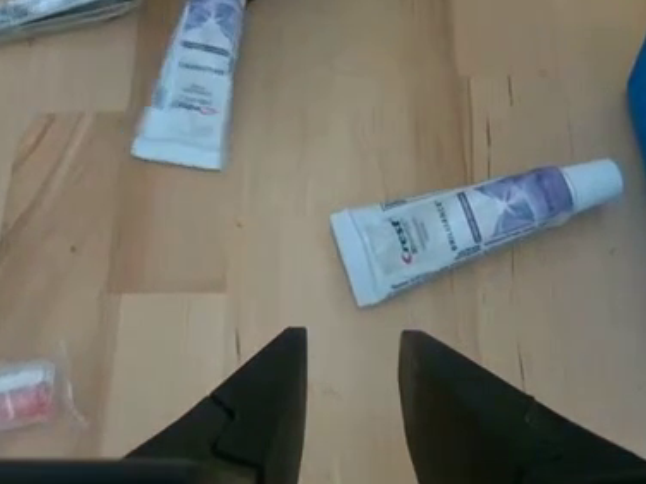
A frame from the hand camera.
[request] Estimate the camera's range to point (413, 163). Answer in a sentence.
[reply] From the viewpoint of this photo, point (413, 163) is 22.2 centimeters away.
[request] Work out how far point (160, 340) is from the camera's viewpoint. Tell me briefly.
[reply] The camera is separated from point (160, 340) by 20.3 centimeters.
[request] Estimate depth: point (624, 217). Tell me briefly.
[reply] Judging by eye, point (624, 217) is 21.2 centimeters from the camera.
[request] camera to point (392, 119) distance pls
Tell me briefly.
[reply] The distance from the camera to point (392, 119) is 22.8 centimeters.
